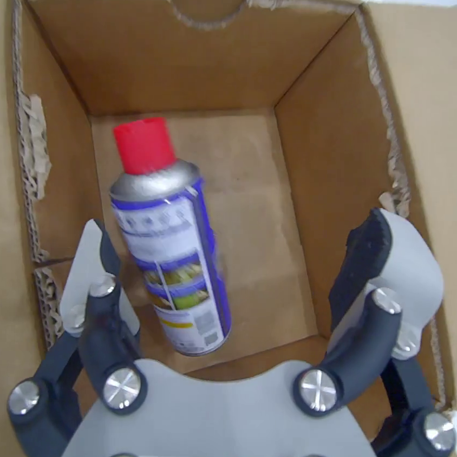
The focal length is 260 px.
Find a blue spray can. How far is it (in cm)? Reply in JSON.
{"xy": [160, 209], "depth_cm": 15.4}
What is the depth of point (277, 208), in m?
0.319
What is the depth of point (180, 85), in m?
0.252
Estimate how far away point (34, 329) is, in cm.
11.2
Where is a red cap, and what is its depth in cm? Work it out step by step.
Pixel: (145, 148)
Endpoints: (137, 120), (152, 171)
Size in the image = sqrt((152 - 137)^2 + (171 - 120)^2) = 53 px
True size: about 3.1 cm
Depth = focal length * true size / size in the image = 260 * 3.1 / 53 = 15.2 cm
